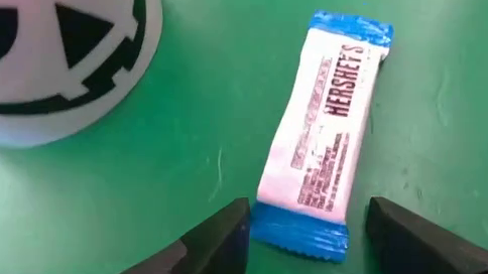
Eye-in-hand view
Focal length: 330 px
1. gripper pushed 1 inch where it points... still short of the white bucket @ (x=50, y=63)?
No.
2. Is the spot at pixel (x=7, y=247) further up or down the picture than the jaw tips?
The spot at pixel (x=7, y=247) is further down in the picture.
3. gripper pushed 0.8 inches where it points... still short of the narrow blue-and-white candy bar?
No.
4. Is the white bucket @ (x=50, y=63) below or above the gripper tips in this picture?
The white bucket @ (x=50, y=63) appears above the gripper tips in the picture.
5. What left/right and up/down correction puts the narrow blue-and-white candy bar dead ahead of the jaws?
Correction is 0.1 inches to the right and 1.0 inches up.
